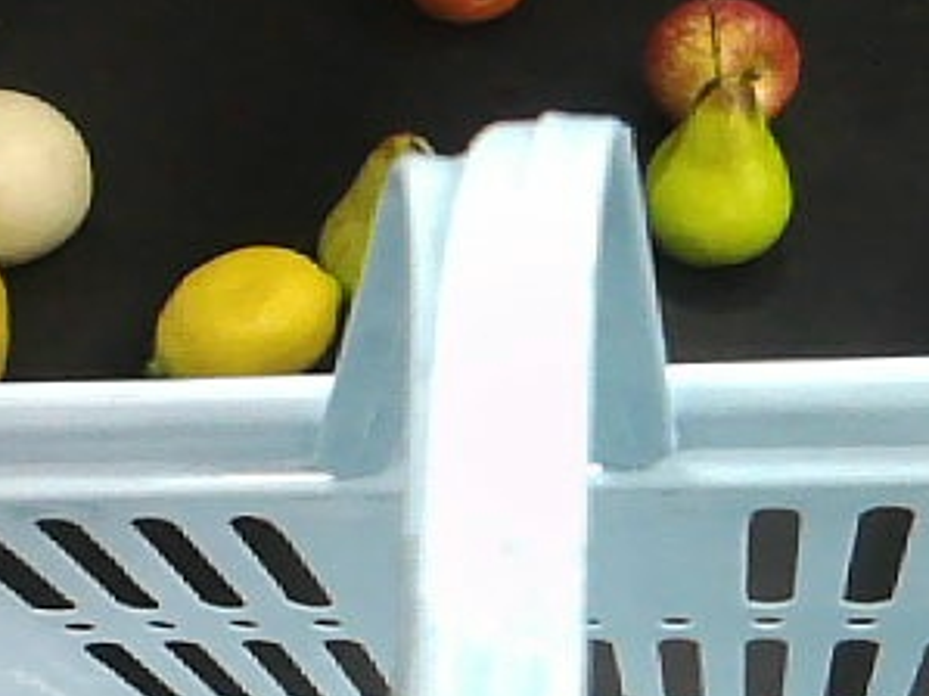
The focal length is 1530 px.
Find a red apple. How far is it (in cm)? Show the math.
Pixel: (716, 35)
Edge pixels: (647, 49), (800, 49)
Apparent size = 800 − 647 = 153 px
True size ≈ 7.5 cm
Depth = focal length × true size ÷ apparent size = 1530 × 7.5 ÷ 153 = 75.0 cm
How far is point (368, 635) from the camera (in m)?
0.296
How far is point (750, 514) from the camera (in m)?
0.242
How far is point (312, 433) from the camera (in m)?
0.232
